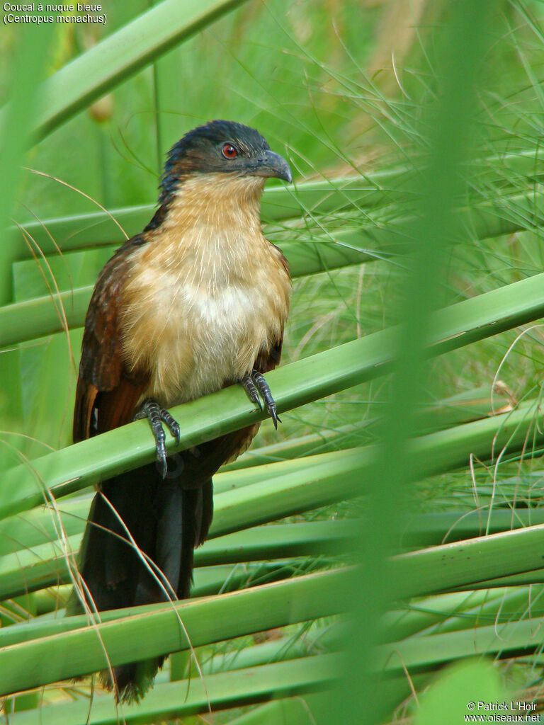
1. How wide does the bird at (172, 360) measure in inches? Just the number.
4.5
